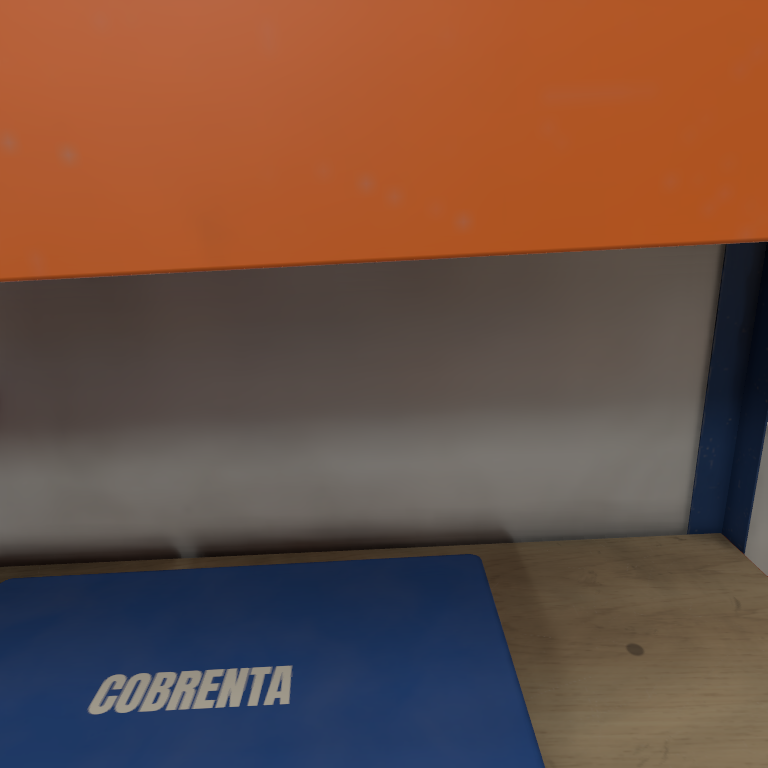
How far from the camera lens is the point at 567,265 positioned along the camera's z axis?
0.495 m

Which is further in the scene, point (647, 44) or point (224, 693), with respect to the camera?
point (224, 693)

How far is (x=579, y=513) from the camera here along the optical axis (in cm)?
57.2

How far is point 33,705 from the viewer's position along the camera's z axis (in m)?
0.264

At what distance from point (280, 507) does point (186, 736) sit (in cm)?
32.6

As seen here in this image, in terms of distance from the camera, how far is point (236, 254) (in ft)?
0.269

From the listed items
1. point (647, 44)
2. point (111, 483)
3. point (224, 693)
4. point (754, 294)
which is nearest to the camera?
point (647, 44)

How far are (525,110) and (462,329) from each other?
43.9 centimetres

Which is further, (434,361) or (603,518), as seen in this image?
(603,518)

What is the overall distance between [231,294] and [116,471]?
0.735 feet

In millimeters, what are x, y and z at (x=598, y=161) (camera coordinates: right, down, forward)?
(31, -32, 78)

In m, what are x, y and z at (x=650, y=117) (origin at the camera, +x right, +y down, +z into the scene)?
(0.038, -0.038, 0.077)

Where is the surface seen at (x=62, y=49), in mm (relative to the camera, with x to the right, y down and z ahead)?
(-44, -46, 74)

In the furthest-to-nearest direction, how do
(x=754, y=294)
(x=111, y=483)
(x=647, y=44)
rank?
(x=111, y=483)
(x=754, y=294)
(x=647, y=44)

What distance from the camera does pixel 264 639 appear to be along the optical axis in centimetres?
29.8

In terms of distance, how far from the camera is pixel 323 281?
498 millimetres

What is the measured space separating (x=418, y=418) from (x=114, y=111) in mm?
474

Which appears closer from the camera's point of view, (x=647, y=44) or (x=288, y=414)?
(x=647, y=44)

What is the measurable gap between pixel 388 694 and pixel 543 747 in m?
0.166

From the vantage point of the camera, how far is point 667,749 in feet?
1.148

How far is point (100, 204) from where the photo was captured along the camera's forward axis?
0.080 metres

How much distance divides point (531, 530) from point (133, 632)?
15.89 inches

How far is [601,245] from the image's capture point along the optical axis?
8.2cm
